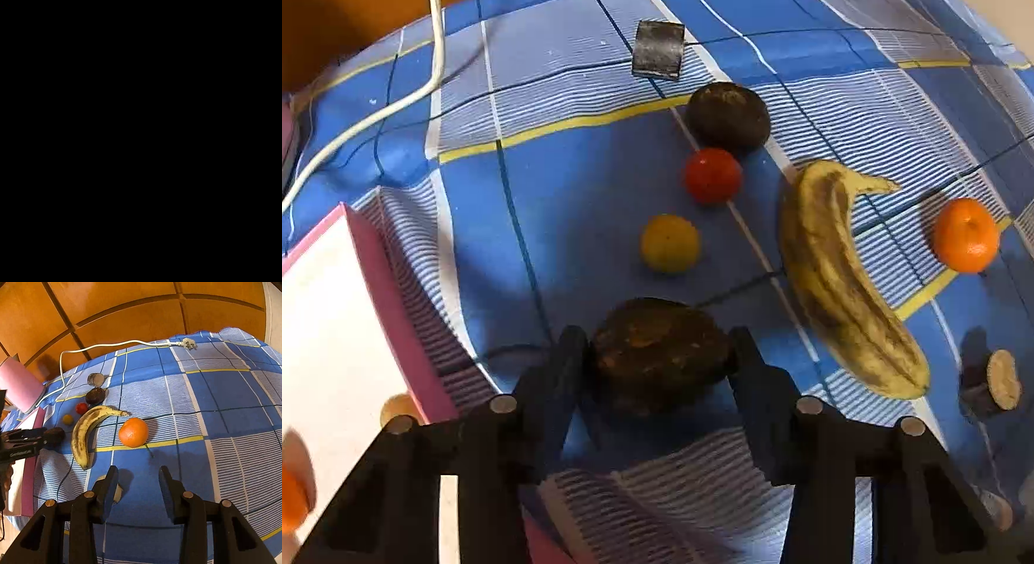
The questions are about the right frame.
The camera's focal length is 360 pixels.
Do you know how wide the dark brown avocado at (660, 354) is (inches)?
The width across the dark brown avocado at (660, 354) works out to 1.7 inches.
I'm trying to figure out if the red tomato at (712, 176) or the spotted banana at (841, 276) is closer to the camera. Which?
Weighing the red tomato at (712, 176) against the spotted banana at (841, 276) for camera distance, the nearer is the spotted banana.
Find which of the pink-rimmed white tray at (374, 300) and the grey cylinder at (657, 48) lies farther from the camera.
Of the two, the pink-rimmed white tray at (374, 300) and the grey cylinder at (657, 48), the farther is the grey cylinder.
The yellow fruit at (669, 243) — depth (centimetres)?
The yellow fruit at (669, 243) appears at a camera distance of 13.6 centimetres.
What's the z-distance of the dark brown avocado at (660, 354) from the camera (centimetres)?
The distance from the camera to the dark brown avocado at (660, 354) is 10.3 centimetres.
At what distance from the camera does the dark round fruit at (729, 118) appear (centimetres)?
The range from the camera to the dark round fruit at (729, 118) is 16.3 centimetres.
